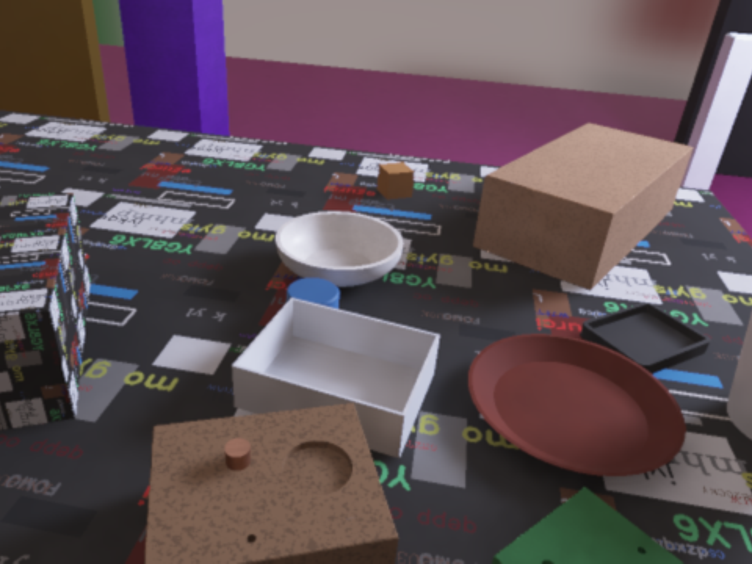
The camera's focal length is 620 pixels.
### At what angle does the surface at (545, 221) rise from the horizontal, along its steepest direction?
90 deg

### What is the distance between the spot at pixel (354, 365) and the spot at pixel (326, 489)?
148 millimeters

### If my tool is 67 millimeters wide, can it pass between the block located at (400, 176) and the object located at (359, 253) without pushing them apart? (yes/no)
Yes

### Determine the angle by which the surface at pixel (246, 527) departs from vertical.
89 deg

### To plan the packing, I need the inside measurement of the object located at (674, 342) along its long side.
72 millimeters

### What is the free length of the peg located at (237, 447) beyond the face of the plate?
9 millimeters

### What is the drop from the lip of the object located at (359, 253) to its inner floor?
27 millimeters

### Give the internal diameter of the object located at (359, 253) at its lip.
102 millimeters

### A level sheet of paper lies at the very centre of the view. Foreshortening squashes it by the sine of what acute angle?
31 deg

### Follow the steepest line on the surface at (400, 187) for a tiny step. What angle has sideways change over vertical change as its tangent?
0 deg

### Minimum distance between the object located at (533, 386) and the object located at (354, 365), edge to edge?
24 millimeters

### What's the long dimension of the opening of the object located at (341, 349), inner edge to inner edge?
106 millimeters

